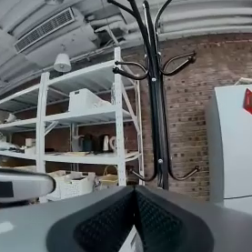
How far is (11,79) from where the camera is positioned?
306.4 centimetres

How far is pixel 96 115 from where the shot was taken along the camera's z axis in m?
1.22

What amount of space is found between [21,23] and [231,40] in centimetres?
295.1

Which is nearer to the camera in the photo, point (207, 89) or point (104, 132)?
point (207, 89)

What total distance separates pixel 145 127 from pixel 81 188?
955 mm

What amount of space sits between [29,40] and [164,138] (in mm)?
2264

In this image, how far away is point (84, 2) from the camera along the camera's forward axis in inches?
51.15

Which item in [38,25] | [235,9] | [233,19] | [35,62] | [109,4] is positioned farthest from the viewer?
[35,62]

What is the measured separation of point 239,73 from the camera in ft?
4.08

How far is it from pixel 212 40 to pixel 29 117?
322.9 centimetres

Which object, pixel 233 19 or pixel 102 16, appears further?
pixel 102 16

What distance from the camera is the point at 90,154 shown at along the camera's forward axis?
52.08 inches

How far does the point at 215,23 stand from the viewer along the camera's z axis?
1160 mm

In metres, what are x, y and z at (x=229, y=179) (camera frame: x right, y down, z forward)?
(0.717, 0.388, 0.781)

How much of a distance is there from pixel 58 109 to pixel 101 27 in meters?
1.35

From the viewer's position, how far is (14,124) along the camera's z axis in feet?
5.21

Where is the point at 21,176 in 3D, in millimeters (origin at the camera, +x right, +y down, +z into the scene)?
(-124, 61, 138)

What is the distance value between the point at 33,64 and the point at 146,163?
9.517 ft

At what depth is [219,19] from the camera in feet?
3.65

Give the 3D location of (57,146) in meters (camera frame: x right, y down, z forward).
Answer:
(-1.057, 0.330, 2.019)

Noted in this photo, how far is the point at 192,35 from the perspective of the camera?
1470 millimetres

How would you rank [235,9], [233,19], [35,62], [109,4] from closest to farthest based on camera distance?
[235,9] → [233,19] → [109,4] → [35,62]

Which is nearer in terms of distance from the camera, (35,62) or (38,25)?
(38,25)
